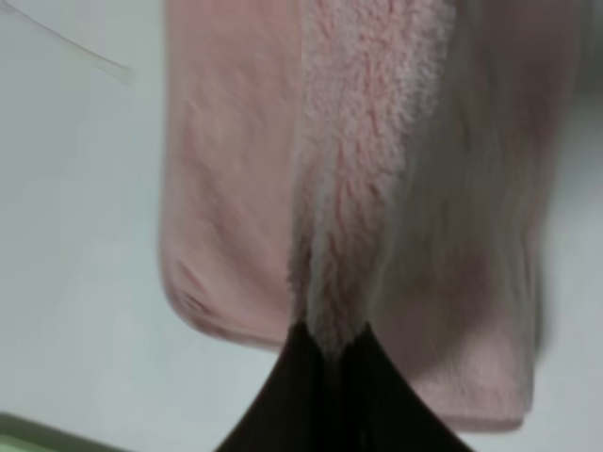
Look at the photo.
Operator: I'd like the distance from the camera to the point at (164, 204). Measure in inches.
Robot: 11.0
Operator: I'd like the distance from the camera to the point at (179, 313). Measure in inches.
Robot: 11.2
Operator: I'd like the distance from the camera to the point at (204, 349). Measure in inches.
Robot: 11.3
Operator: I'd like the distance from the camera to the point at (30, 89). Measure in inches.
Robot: 11.7
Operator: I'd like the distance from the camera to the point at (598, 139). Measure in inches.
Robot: 8.8
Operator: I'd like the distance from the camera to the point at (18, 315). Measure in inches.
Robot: 12.6
